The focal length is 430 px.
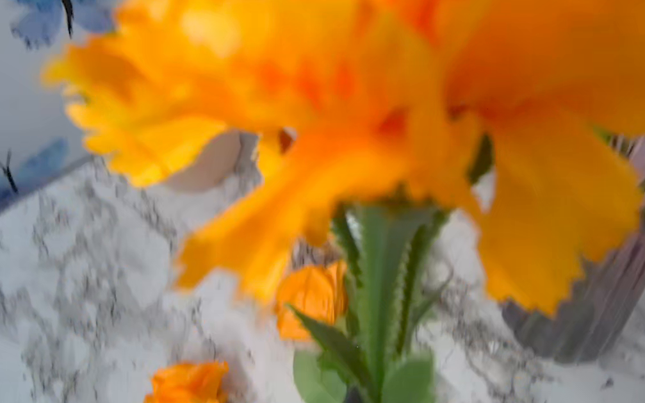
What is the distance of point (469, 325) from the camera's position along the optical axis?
0.39m

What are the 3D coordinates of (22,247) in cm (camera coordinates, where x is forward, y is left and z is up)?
(50.8, 31.9, -4.3)

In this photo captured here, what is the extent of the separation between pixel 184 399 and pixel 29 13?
423mm

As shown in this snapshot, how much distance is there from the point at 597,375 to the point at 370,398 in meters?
0.37

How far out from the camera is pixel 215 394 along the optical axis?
374 mm

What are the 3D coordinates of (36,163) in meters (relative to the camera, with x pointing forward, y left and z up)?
(0.603, 0.366, 0.049)

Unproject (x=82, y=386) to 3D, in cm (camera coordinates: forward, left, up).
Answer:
(42.0, 20.9, -15.0)

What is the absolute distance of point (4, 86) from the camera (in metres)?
0.53

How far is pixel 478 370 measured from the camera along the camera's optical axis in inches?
14.52

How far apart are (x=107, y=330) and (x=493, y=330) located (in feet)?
1.19

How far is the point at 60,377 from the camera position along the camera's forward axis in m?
0.43

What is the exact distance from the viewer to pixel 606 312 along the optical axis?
275 mm

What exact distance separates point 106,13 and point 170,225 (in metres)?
0.26

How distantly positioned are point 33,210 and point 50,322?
142 millimetres

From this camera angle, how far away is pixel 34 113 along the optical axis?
56.4 centimetres

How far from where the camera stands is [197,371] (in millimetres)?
360

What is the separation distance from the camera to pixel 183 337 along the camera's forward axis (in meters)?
0.43
